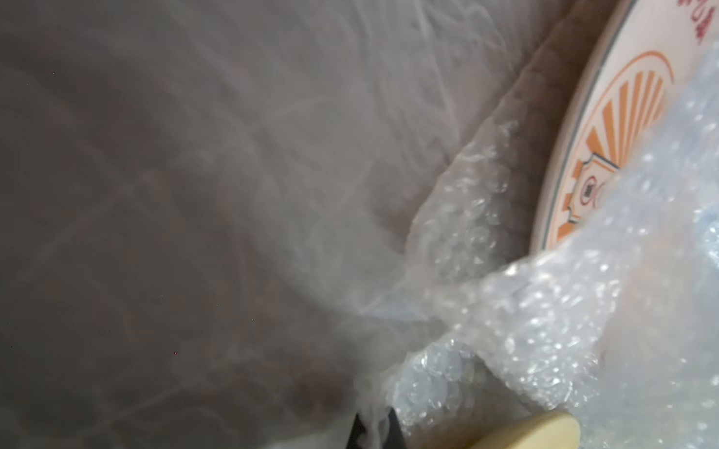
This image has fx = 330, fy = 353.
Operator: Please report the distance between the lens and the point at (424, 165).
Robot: 8.2 cm
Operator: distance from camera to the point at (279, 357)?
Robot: 7.9 cm
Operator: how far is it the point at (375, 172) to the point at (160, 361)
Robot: 5.6 cm
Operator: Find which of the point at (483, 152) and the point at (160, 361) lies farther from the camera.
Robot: the point at (483, 152)
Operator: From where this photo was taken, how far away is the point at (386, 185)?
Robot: 7.9 cm
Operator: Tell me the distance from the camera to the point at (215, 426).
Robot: 7.4 cm
